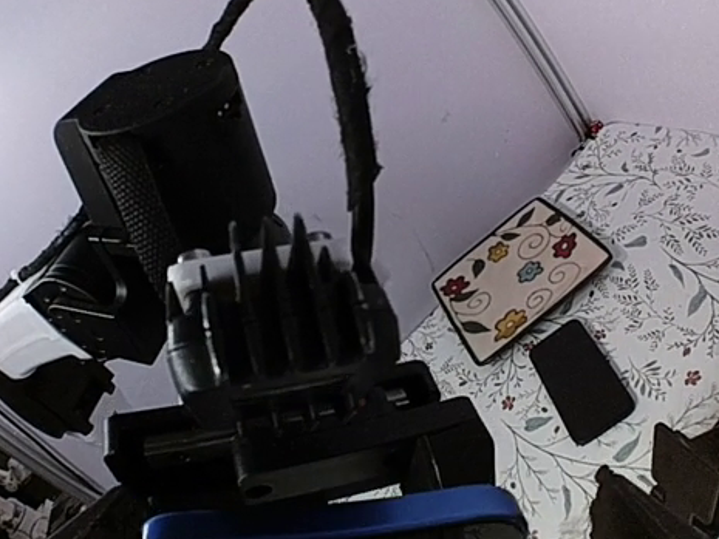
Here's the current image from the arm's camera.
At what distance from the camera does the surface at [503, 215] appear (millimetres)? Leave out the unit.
841
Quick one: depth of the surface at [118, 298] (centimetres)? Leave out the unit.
21.5
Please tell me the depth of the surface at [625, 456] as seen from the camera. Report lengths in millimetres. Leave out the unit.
420
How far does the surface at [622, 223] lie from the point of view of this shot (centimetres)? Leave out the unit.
61.6
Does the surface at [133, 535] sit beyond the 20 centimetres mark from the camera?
No.
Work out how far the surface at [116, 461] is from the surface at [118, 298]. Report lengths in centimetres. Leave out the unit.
10.2
